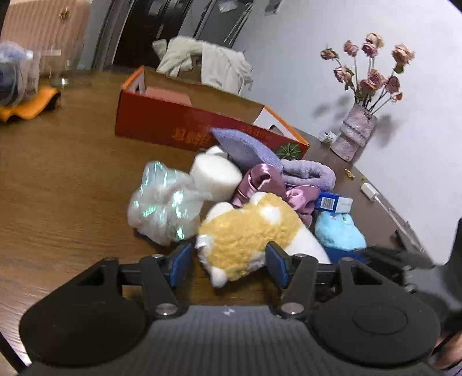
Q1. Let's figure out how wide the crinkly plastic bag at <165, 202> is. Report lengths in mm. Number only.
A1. 54

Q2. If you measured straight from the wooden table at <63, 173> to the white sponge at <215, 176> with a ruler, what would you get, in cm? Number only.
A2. 17.0

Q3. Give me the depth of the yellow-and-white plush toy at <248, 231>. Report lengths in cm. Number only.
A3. 15.5

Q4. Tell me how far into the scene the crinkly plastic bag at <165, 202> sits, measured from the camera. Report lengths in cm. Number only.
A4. 14.8

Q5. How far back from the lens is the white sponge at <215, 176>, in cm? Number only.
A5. 23.5

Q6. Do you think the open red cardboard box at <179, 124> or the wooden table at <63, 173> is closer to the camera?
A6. wooden table

